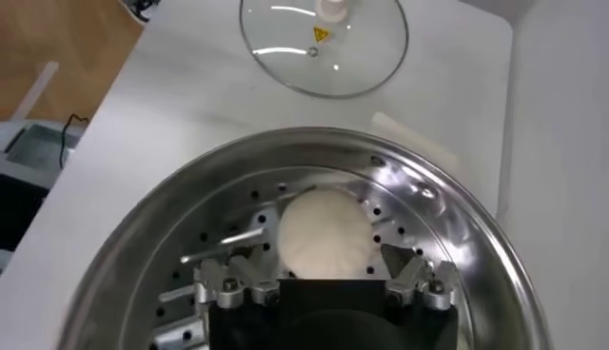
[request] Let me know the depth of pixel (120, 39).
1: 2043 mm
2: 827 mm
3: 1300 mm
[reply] 3: 1300 mm
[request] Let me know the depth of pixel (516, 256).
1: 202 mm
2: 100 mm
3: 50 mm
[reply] 1: 202 mm
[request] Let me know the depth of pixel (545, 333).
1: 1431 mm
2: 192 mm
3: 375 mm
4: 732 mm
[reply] 2: 192 mm
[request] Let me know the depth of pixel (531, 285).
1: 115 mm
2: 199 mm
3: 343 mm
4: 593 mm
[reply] 2: 199 mm
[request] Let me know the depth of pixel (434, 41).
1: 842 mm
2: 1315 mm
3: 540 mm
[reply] 3: 540 mm
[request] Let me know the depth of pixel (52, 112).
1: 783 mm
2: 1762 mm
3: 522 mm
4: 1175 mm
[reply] 4: 1175 mm
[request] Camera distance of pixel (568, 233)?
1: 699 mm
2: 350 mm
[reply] 2: 350 mm
